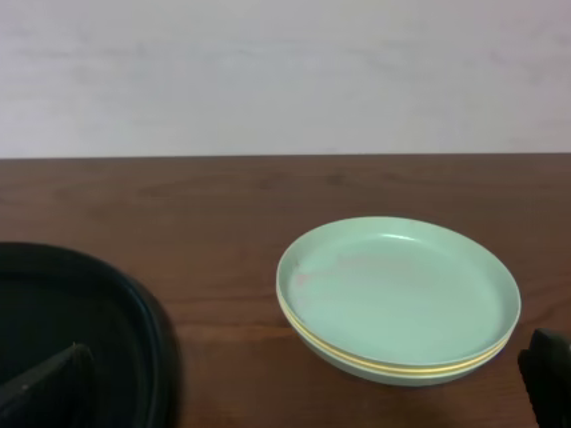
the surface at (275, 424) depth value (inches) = 10.4
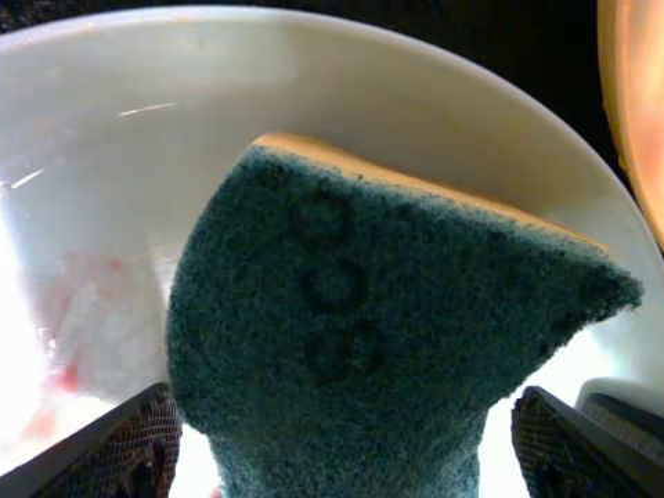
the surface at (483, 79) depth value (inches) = 2.7
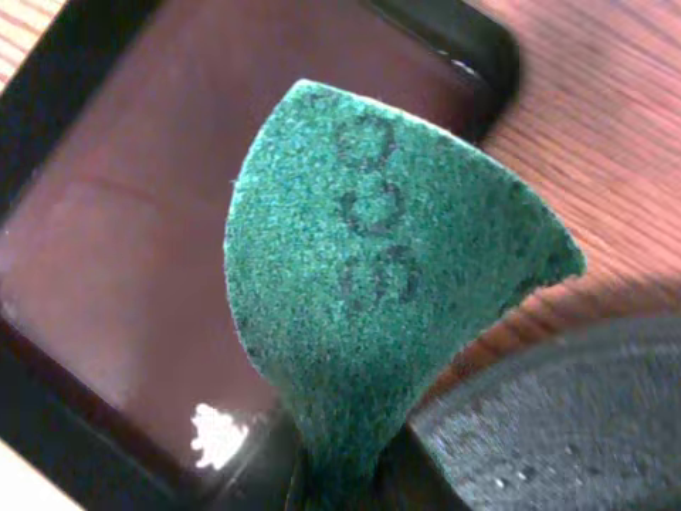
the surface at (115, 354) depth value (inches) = 9.3
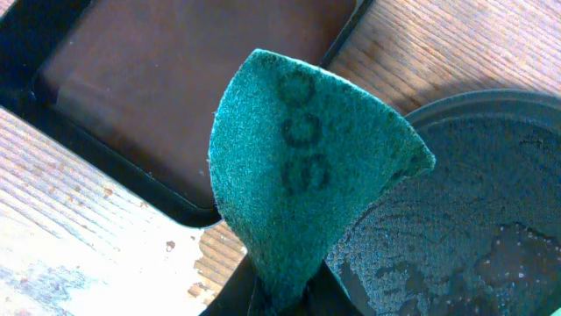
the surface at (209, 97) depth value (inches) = 8.9
